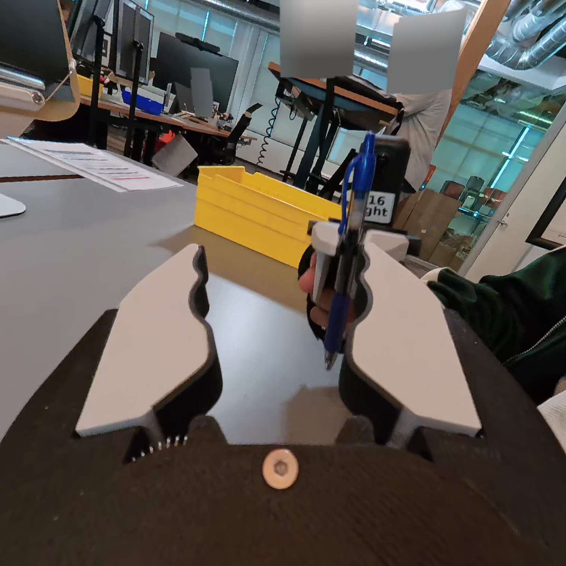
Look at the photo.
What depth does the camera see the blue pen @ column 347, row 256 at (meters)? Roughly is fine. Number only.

0.17

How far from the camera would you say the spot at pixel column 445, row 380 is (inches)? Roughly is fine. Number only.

3

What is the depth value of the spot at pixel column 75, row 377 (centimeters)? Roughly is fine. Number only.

7

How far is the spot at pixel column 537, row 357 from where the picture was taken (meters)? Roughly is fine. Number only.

0.32

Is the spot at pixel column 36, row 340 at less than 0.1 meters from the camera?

No.

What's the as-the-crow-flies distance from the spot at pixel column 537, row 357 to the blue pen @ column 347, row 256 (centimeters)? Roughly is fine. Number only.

29

